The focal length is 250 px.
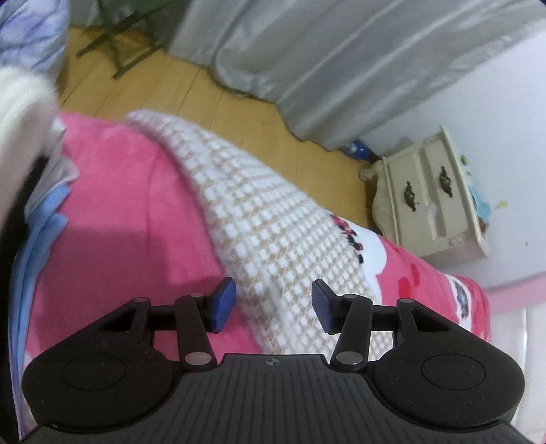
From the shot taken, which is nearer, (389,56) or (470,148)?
(389,56)

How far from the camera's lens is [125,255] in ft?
0.46

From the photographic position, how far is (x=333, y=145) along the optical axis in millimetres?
1197

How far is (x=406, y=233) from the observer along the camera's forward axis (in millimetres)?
1006

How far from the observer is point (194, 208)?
179mm

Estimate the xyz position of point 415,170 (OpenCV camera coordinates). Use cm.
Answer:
(64.7, -25.4, 104.7)

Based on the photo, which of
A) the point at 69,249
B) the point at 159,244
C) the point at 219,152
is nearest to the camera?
the point at 69,249

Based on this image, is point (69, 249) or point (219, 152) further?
point (219, 152)

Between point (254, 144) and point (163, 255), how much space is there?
898mm

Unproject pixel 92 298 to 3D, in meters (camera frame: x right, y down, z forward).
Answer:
(-0.110, 0.044, 0.121)

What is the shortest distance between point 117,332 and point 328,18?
3.273 ft

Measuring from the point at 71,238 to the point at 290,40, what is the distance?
38.43 inches

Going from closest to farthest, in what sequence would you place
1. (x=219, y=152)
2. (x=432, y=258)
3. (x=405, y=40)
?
1. (x=219, y=152)
2. (x=405, y=40)
3. (x=432, y=258)

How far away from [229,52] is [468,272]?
1481mm

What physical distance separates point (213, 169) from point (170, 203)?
0.136 feet

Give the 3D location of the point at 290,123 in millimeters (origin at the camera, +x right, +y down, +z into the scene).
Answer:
(70, -471, 1121)

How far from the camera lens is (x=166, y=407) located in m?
0.04

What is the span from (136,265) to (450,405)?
0.17 meters

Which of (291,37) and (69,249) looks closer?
(69,249)

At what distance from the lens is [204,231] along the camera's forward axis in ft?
0.58

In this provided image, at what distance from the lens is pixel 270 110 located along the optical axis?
1104 mm

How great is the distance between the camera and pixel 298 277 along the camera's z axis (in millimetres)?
203

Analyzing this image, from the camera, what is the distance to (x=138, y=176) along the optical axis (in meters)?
0.16
